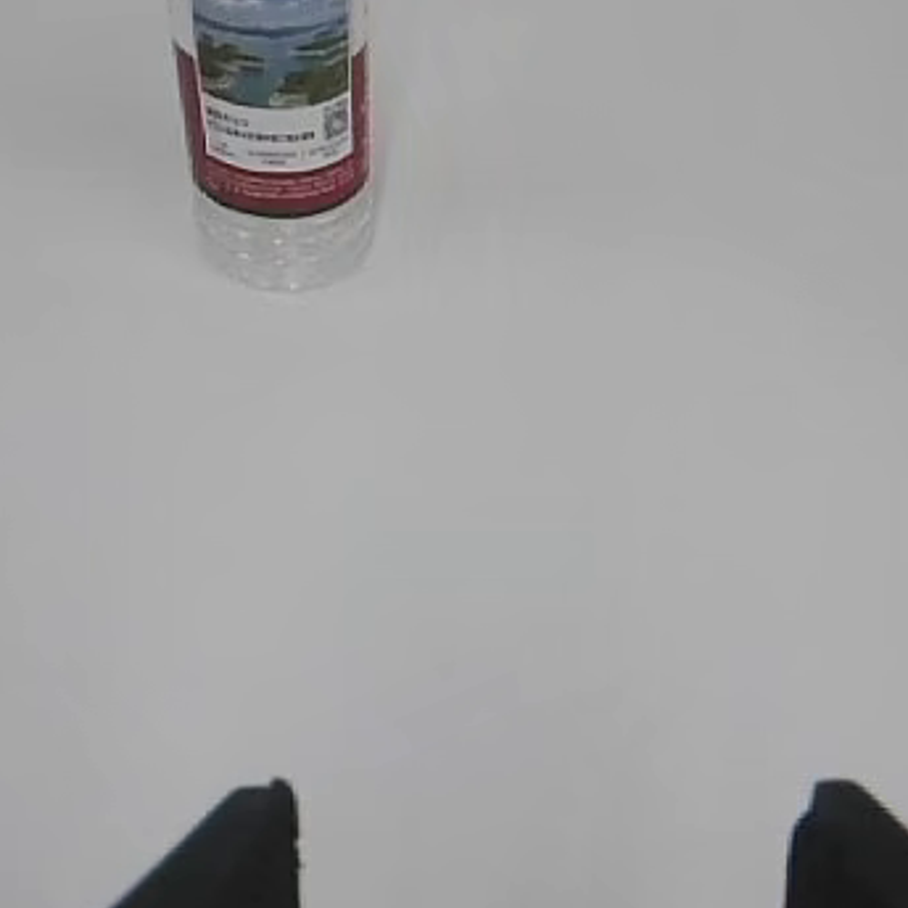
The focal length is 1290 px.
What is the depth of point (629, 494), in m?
0.436
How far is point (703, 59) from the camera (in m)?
0.595
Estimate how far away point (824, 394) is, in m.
0.476
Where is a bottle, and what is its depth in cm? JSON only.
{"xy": [270, 43], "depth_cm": 39.1}
